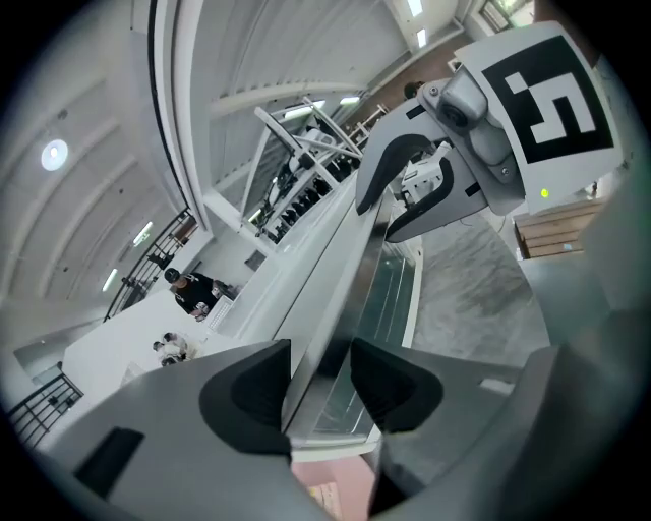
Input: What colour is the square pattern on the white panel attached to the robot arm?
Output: The square pattern is black and white.
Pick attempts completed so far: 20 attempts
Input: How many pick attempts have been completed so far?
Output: 20 attempts
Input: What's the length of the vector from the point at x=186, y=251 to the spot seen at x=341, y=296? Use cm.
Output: Just about 528.9 cm.
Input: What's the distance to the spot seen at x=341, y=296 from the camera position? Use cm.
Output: It's about 10.2 cm away.
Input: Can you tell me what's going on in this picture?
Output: A fisheye view from a robot gripper shows another gripper with a black and white marker reaching in over a pale surface, inside a large white room with a person in dark clothes in the background.
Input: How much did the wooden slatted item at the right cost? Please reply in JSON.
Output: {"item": "wooden slatted item", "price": null, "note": "The price can't be told from the photo."}
